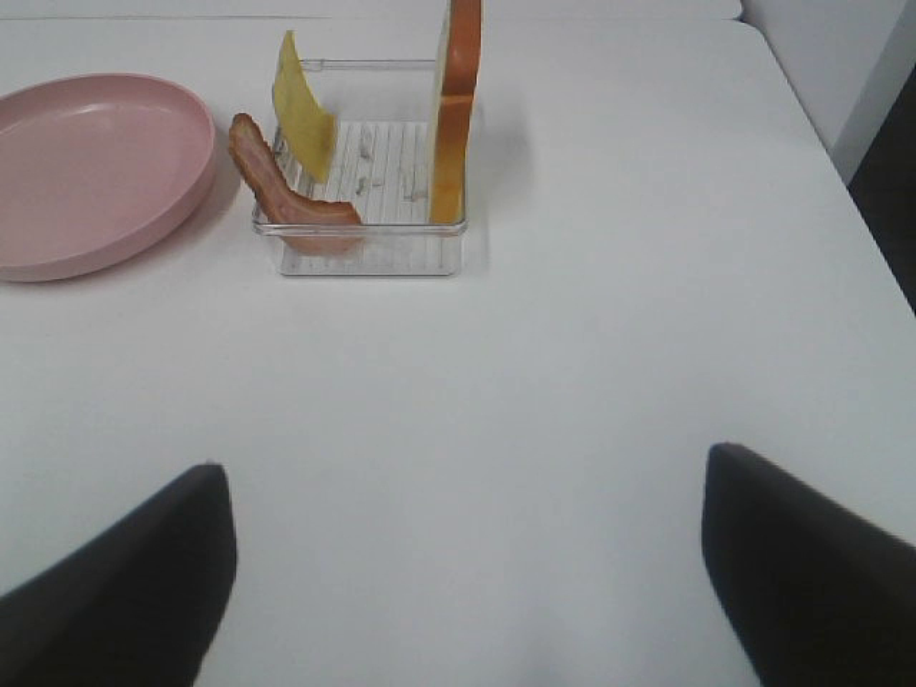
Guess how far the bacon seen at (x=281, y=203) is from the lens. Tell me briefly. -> That's 45.2 cm.
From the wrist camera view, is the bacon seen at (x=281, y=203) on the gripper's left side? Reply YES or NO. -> YES
